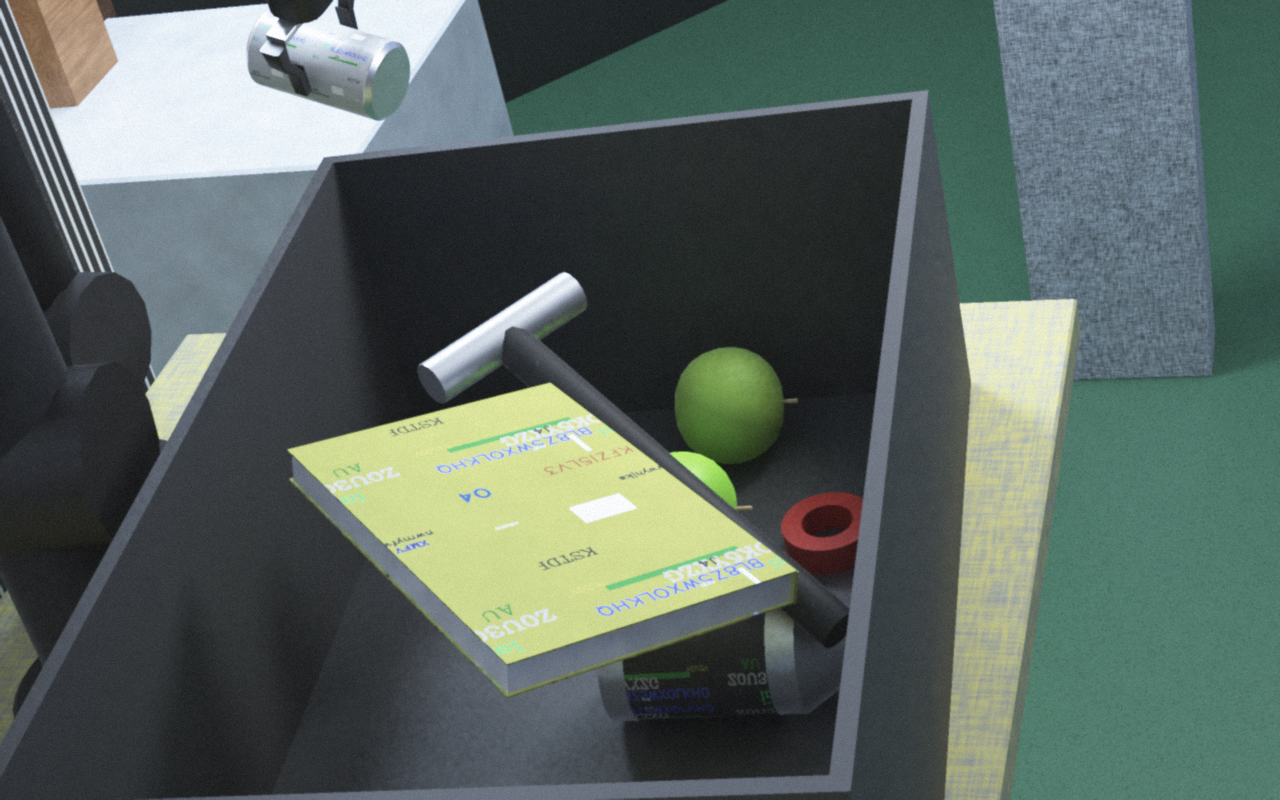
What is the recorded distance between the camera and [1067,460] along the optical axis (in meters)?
2.778

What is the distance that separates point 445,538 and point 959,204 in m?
2.327

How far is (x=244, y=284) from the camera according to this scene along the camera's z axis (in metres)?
2.331

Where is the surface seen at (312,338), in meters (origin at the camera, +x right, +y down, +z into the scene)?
(-0.206, -0.039, 1.397)

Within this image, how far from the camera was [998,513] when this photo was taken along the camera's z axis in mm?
1365

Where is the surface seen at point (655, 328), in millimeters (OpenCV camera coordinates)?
(10, -48, 1490)

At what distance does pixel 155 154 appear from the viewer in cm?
232.0

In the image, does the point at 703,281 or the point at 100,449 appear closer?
the point at 100,449

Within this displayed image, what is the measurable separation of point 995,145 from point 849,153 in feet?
7.023

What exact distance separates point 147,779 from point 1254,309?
214.2 centimetres

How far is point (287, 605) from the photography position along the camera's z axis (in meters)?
1.327

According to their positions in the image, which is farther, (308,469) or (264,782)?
(264,782)

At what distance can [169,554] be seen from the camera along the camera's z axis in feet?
3.878

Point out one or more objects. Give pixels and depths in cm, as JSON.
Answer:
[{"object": "book", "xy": [538, 536], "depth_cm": 112.8}]

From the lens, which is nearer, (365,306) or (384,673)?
(384,673)

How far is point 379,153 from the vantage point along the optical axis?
4.760ft

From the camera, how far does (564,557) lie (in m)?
1.110

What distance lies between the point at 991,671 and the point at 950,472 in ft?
0.435
